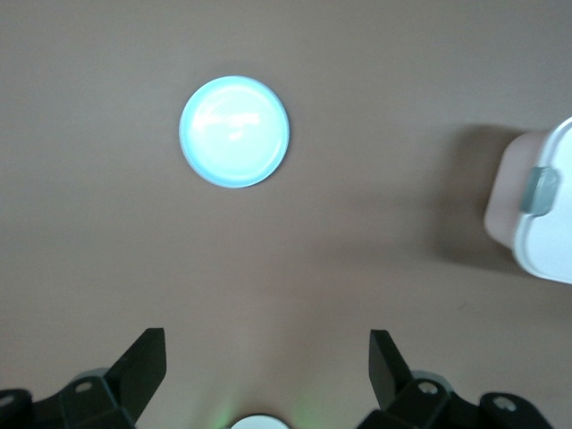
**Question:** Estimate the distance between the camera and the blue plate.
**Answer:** 59.4 centimeters

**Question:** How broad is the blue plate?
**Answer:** 18.5 centimeters

